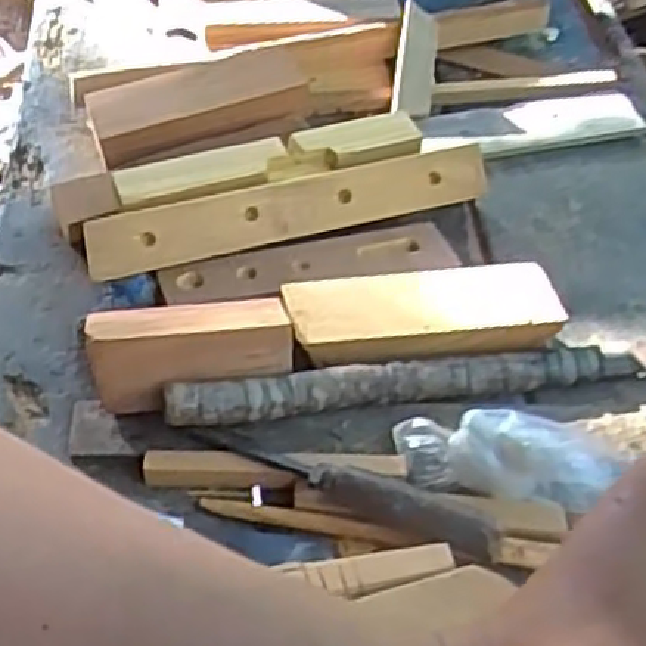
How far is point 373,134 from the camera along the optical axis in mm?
932

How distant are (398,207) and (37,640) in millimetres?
687

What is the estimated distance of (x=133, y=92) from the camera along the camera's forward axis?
94.9 centimetres

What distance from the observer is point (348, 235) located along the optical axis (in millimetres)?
876

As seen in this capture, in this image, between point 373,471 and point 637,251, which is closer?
point 373,471

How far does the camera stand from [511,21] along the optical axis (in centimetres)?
110.0

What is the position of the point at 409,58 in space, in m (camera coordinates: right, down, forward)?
(0.086, -0.269, 1.024)

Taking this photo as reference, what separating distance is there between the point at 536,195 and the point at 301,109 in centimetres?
23.8

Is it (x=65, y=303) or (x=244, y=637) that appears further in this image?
(x=65, y=303)

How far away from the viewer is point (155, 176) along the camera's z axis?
869 mm

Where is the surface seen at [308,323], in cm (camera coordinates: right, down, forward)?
(-1.2, 0.0, 78.0)

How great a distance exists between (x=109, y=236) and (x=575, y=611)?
63.9cm

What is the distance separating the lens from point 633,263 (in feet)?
3.015

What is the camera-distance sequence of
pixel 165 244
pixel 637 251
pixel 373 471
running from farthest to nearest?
pixel 637 251 → pixel 165 244 → pixel 373 471

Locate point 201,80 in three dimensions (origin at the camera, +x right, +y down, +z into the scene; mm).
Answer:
(-121, -240, 975)

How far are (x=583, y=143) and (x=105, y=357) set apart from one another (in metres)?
0.547

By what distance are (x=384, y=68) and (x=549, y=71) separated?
7.04 inches

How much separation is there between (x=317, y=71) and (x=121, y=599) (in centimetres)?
86.5

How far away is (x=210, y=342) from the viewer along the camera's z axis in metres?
0.736

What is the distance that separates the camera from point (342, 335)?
77.8 centimetres

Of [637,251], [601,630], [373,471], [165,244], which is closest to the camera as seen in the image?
[601,630]

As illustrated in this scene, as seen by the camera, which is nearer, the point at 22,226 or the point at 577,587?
the point at 577,587

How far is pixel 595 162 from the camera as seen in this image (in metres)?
1.002
